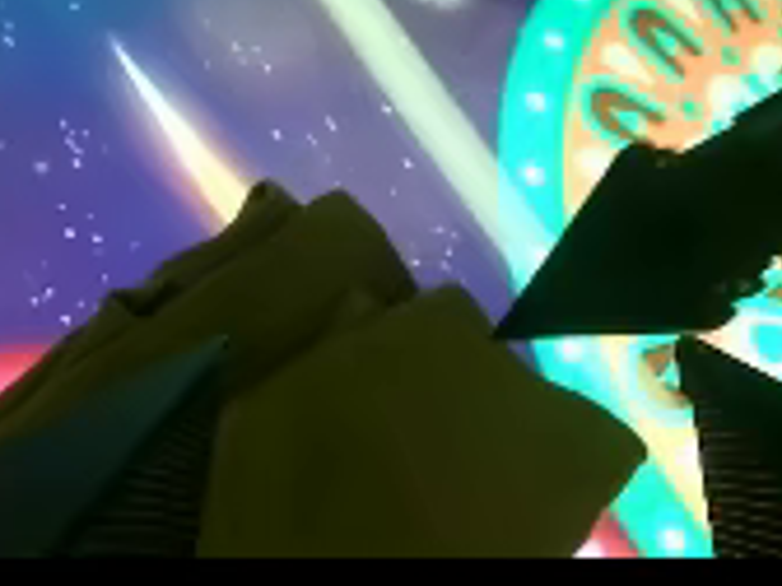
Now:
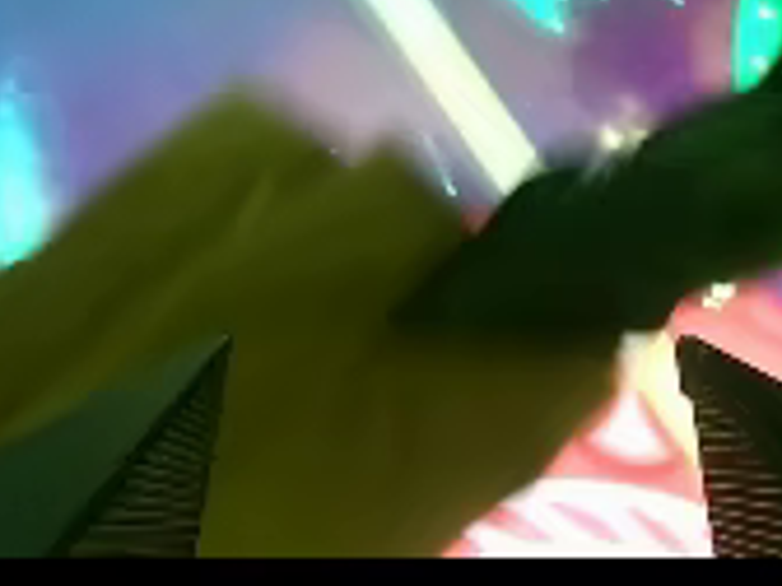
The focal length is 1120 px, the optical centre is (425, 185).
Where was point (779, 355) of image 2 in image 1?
hidden
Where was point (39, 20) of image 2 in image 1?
out of view
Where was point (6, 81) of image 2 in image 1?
out of view
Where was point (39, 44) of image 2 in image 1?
out of view
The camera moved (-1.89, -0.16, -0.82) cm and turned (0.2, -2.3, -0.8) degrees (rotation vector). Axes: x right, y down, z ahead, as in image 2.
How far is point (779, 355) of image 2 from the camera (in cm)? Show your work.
In image 1: hidden, so can't triangulate
Depth: about 50.3 cm
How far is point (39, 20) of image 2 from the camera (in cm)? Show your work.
In image 1: out of view, so can't triangulate
Depth: about 44.4 cm
